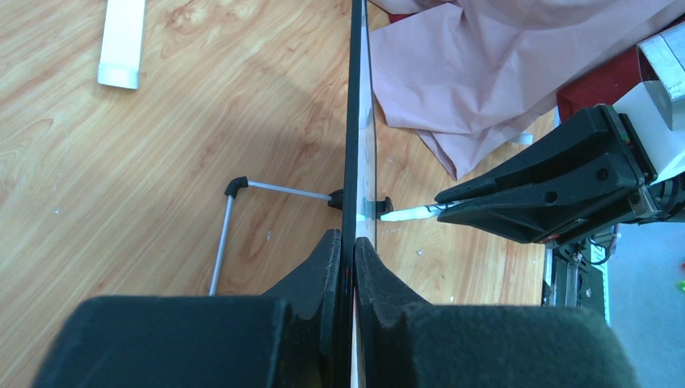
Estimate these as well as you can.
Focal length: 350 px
Operator: the depth at the white marker (m)?
Robot: 0.273 m
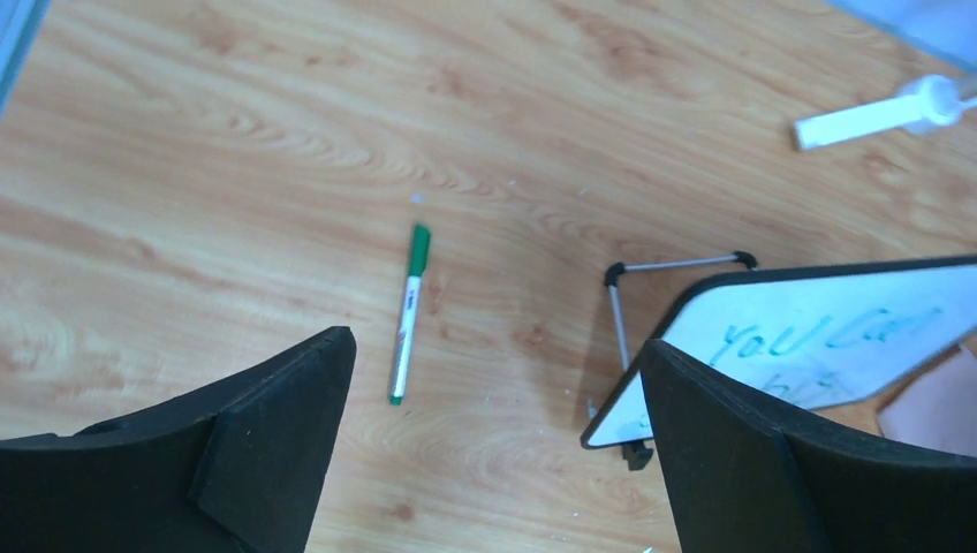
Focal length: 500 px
Operator: the depth at the board located at [816, 333] (m)?
Robot: 0.314 m
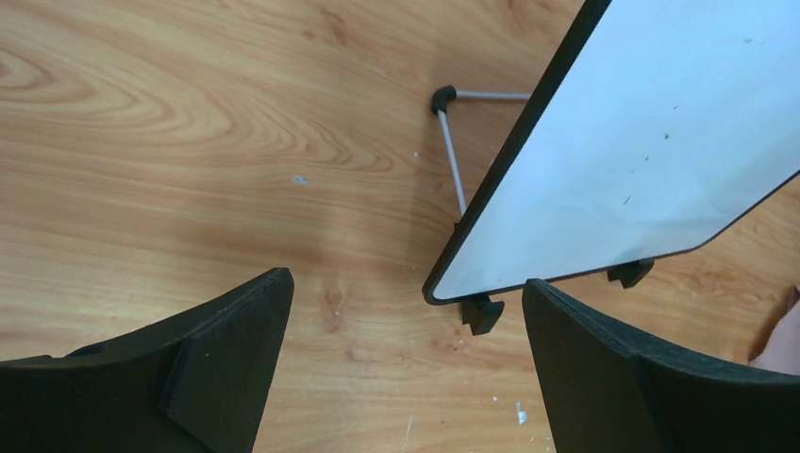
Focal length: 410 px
Operator: the depth at the whiteboard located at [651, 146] (m)?
Robot: 0.193 m
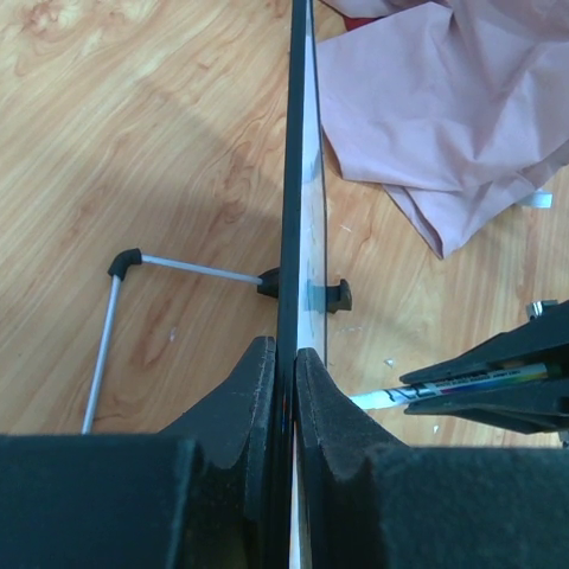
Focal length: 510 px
Operator: the depth at the marker located at [397, 396] (m)?
Robot: 0.280 m
